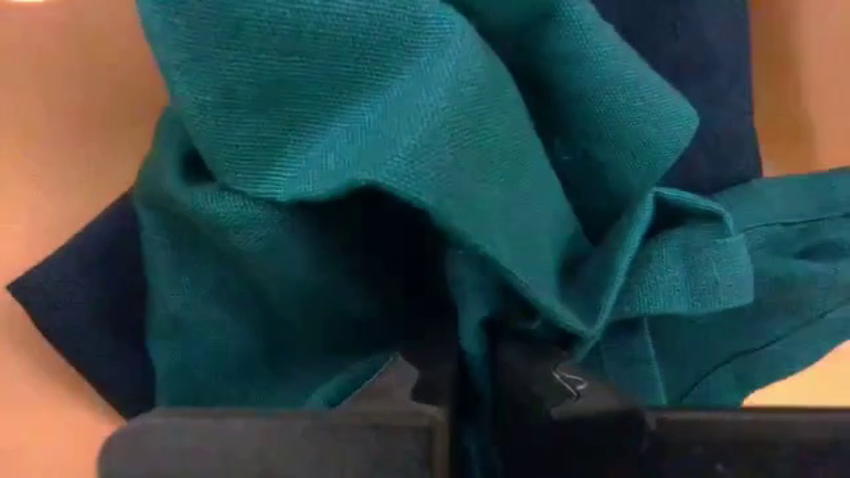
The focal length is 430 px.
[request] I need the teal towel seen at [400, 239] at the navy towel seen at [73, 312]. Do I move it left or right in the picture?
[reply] left
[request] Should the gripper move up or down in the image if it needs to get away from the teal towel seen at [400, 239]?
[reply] down
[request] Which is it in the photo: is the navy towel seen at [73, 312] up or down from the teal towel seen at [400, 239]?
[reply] down
